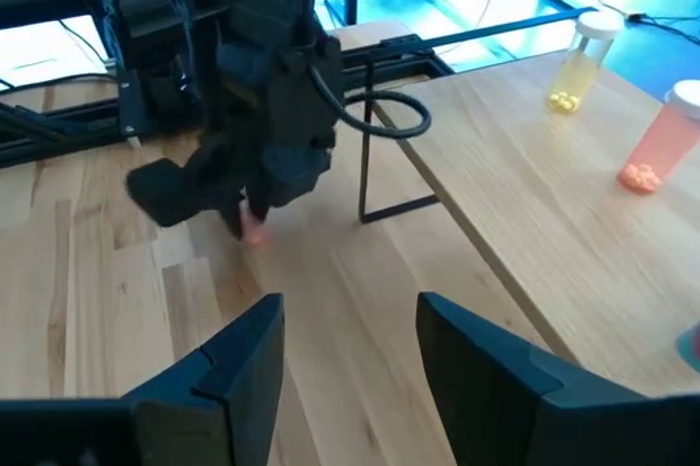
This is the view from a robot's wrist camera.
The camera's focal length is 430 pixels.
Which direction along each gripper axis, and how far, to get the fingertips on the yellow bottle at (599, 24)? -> Right by 0.168 metres, up by 0.088 metres, forward by 0.202 metres.
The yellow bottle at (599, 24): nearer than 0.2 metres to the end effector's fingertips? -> No.
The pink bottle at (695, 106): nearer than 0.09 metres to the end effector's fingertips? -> No.
